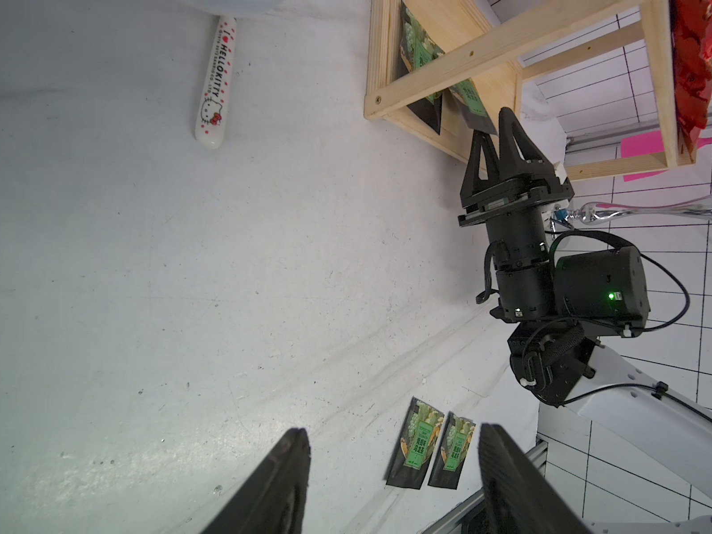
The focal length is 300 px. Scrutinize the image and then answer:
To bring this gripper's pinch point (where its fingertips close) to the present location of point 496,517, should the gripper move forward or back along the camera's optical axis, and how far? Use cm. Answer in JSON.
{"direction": "back", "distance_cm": 1.9}

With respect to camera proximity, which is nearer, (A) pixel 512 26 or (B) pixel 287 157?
(A) pixel 512 26

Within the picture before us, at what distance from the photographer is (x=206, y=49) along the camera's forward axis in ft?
0.673

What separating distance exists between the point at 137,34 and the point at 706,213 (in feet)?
2.589

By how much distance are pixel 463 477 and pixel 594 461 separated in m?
0.415

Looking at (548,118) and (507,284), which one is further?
(548,118)

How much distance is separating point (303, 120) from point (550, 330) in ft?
0.934

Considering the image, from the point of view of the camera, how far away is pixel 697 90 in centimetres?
22.9

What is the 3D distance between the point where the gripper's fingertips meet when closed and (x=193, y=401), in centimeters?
16.8

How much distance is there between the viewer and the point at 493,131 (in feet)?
1.073

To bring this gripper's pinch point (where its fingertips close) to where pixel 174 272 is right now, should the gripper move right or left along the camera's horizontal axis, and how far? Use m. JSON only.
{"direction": "left", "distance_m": 0.122}

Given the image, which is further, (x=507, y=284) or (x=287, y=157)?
(x=507, y=284)

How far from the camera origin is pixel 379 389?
32.2 cm

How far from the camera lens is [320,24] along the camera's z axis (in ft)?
0.837

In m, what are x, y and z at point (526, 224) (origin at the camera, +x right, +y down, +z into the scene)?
(0.171, -0.039, 0.283)

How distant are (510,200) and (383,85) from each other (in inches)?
6.13

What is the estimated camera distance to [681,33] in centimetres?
20.6

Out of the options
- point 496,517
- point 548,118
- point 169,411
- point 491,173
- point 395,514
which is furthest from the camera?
point 548,118

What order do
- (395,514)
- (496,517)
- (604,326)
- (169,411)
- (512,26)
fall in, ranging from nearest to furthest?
(496,517) < (512,26) < (169,411) < (604,326) < (395,514)

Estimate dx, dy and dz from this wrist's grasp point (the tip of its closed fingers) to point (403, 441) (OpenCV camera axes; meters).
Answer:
(0.047, 0.141, 0.251)

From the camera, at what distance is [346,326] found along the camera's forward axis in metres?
0.290

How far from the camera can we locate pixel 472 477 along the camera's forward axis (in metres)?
0.466

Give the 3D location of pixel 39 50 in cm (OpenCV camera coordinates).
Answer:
(-15.1, -9.7, 16.2)

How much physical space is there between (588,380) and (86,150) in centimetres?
40.5

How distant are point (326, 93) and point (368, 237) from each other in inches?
4.94

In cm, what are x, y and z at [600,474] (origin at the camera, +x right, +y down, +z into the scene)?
(53.8, 42.9, 60.3)

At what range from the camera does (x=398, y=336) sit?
0.339m
